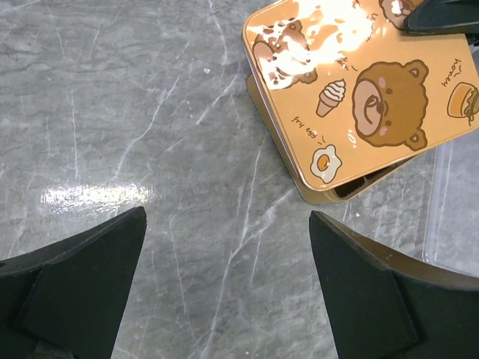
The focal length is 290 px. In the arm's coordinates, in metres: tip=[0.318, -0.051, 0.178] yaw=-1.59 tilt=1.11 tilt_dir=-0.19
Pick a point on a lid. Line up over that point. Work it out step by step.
Lid: at (360, 83)
Spot straight below the gripper: (182, 228)
Gap right in the image ≈ 0.142 m
Gap up in the image ≈ 0.131 m
Image right, in the arm's axes = (cos(yaw), sin(yaw)) = (cos(-1.59), sin(-1.59)) = (-0.019, -1.000)
Image up, in the arm's axes = (-sin(yaw), cos(yaw)) = (1.000, -0.019)
Move = gap right × image right + gap up × image up = 0.142 × (-0.019, -1.000) + 0.131 × (1.000, -0.019) = (0.128, -0.144) m
New position = tip + move = (0.318, -0.051) + (0.128, -0.144) = (0.446, -0.195) m
Length of the move = √(0.128² + (-0.144)²) = 0.193 m
Lined up to begin with (within 0.02 m)? 0.193 ≥ 0.02, so no
